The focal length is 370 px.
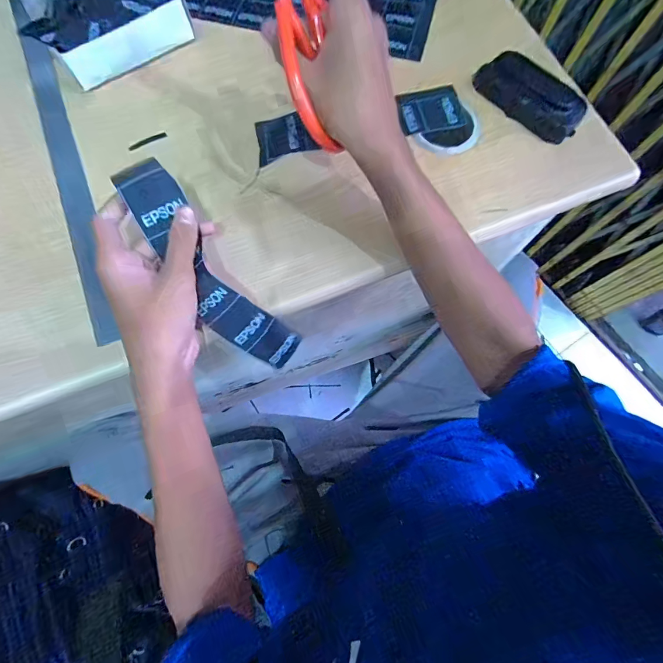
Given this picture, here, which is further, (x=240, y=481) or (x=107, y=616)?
(x=107, y=616)

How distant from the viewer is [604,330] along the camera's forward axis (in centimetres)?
105.1

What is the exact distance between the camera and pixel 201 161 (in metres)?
0.356

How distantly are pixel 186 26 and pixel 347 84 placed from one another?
0.845 feet

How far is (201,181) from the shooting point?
34.9cm

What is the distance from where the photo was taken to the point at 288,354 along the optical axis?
0.336 metres

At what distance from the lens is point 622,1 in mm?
648

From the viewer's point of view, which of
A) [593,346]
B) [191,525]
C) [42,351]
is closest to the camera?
[191,525]

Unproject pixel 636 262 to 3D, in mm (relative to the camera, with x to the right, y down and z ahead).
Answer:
(761, -172, 926)

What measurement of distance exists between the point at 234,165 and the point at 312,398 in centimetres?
73.7

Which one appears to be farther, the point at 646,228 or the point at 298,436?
the point at 646,228

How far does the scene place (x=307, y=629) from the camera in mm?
276

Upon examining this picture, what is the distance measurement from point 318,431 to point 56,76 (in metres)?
0.509

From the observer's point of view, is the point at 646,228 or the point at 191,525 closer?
the point at 191,525

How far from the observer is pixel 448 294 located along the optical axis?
0.304 m

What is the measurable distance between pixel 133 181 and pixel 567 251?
3.597ft

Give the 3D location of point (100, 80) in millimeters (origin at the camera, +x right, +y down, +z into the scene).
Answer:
(-235, -253, 370)

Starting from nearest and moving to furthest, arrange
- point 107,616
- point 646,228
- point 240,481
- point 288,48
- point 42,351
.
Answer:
point 288,48 < point 240,481 < point 42,351 < point 107,616 < point 646,228

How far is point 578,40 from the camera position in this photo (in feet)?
2.383

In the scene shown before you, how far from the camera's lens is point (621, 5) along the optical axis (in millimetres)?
653

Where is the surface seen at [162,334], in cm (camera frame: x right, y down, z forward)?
(-11.6, 0.2, 25.2)

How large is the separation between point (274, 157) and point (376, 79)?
13.4 cm

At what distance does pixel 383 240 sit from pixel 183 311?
18.0 centimetres
